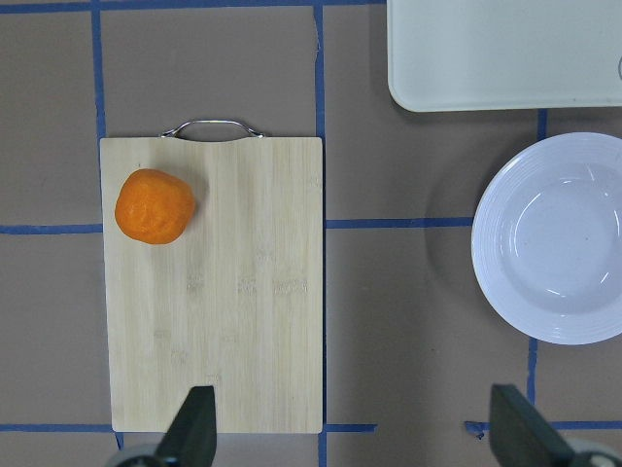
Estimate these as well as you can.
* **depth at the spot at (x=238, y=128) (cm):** 49.6
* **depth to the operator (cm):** not visible
